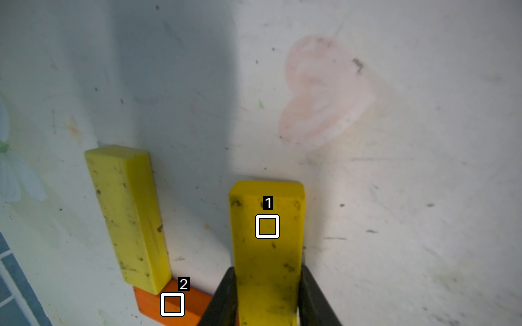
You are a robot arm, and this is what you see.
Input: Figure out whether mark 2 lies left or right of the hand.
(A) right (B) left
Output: (B) left
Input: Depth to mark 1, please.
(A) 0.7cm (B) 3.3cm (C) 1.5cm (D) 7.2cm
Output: (D) 7.2cm
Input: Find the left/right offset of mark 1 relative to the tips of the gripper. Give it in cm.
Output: right by 0.1cm
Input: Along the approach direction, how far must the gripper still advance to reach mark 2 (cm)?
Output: 0.5cm
